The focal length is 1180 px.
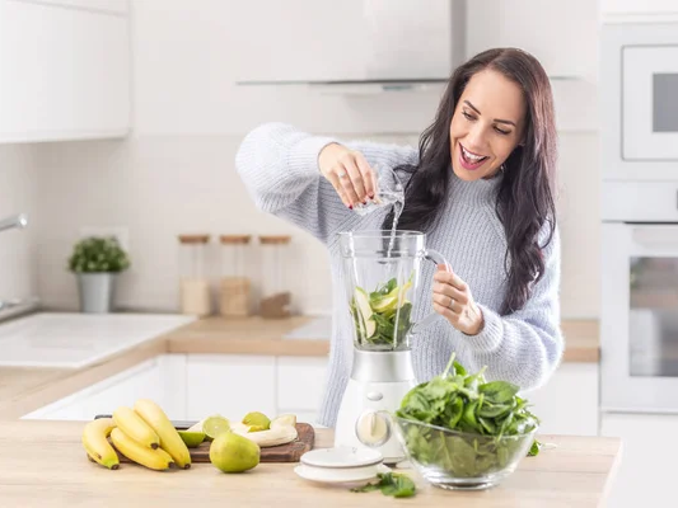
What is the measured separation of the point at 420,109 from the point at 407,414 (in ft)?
6.72

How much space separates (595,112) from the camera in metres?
3.49

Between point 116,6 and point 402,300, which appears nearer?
point 402,300

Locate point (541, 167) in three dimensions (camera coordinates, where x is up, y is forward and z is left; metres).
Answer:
(0.16, 2.22, -0.38)

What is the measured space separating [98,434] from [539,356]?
810 mm

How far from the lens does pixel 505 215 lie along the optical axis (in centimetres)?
228

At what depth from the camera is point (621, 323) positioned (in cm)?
312

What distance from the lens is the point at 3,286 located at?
359 cm

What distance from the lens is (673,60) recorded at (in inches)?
120

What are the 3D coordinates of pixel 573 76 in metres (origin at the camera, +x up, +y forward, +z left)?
(0.49, 3.27, -0.65)

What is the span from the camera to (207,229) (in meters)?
3.73

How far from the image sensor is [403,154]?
7.80 feet

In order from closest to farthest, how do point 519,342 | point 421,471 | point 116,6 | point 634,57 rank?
point 421,471
point 519,342
point 634,57
point 116,6

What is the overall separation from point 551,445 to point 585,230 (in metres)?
1.72

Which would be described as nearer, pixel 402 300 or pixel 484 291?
pixel 402 300

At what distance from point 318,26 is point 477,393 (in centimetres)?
216

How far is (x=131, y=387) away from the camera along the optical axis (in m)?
3.06

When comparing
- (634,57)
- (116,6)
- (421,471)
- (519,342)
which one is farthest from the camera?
(116,6)

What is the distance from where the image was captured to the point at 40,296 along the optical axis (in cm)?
382

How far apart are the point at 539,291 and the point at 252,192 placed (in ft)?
1.90

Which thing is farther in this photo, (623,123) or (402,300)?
(623,123)

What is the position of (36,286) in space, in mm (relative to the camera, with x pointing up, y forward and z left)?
(-104, 3808, 973)

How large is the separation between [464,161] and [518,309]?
305mm
